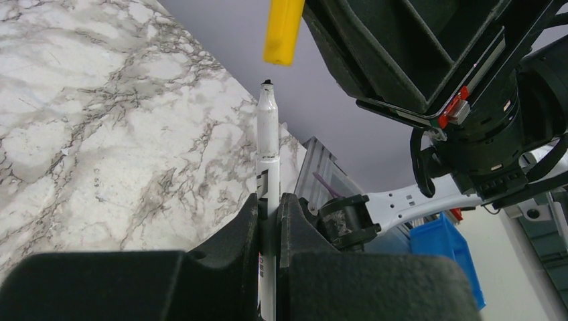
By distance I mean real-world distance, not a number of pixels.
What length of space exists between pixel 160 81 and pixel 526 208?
33.64 inches

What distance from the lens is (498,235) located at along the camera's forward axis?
86.86 inches

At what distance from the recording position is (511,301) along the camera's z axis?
1.85m

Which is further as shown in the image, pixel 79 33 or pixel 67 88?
pixel 79 33

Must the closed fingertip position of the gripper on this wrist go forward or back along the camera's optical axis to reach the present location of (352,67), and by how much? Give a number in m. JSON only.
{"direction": "back", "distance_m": 0.019}

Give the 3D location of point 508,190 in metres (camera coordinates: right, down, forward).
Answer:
(0.182, 0.022, 0.236)

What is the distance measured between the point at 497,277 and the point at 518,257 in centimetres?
21.1

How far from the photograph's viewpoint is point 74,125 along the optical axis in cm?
34.3

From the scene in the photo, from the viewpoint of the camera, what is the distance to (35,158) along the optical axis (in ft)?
0.98

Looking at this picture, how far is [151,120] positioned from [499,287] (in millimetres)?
2420

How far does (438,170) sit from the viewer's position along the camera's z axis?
0.798 ft

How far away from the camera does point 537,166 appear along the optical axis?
23.1 cm

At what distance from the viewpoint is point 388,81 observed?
0.12m

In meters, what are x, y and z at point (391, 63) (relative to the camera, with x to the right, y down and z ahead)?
(0.040, -0.038, 0.109)

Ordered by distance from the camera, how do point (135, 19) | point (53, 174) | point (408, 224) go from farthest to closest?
point (408, 224)
point (135, 19)
point (53, 174)

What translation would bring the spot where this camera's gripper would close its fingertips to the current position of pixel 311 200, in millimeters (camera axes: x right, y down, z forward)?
(60, 58, 464)

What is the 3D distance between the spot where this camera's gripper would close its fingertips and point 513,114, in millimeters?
156

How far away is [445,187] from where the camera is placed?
0.43 metres

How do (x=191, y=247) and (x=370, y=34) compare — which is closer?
(x=370, y=34)

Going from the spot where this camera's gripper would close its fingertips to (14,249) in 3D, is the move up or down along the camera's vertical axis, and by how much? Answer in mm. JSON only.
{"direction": "down", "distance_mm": 57}

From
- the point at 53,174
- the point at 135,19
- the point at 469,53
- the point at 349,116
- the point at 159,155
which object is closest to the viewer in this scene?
the point at 469,53

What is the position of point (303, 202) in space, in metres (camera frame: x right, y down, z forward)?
(0.034, 0.077, 0.582)

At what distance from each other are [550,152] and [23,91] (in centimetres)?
51.1

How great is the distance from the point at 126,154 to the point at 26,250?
0.486 ft

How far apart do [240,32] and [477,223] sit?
2.54m

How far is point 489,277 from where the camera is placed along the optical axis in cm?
203.0

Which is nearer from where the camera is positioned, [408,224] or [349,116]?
[349,116]
